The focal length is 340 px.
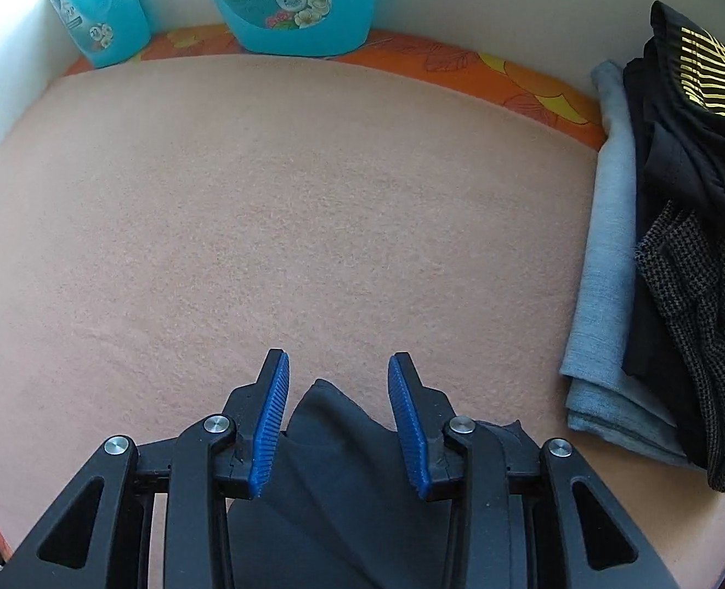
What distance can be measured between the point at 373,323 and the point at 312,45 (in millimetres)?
236

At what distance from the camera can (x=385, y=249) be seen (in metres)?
0.181

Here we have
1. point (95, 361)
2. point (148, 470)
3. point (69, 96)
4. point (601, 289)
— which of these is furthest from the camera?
point (69, 96)

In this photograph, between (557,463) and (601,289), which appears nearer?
(557,463)

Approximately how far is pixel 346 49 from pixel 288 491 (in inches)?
12.48

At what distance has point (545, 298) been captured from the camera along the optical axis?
167 mm

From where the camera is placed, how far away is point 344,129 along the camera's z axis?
0.684 ft

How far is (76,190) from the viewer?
216mm

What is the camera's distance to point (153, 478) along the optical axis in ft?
0.202

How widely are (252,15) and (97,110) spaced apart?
0.736 feet

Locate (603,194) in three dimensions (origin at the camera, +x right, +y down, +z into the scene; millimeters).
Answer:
(138, -54, 150)

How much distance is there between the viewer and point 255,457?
72 millimetres

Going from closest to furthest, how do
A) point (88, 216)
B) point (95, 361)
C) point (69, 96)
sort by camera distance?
point (95, 361)
point (88, 216)
point (69, 96)

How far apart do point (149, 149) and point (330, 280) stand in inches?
7.77

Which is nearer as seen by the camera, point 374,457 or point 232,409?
point 232,409

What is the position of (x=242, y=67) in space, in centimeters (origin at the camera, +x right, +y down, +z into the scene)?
(-10.5, -20.5, 24.3)

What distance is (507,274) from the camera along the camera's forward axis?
17.3cm

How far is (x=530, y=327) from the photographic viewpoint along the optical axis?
0.537 feet

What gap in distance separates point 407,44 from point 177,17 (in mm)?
315

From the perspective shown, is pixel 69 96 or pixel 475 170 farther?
pixel 69 96

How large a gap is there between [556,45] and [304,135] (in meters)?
0.216

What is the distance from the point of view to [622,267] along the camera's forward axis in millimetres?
131

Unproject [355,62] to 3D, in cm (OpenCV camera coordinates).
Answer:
(-0.2, -19.1, 23.4)
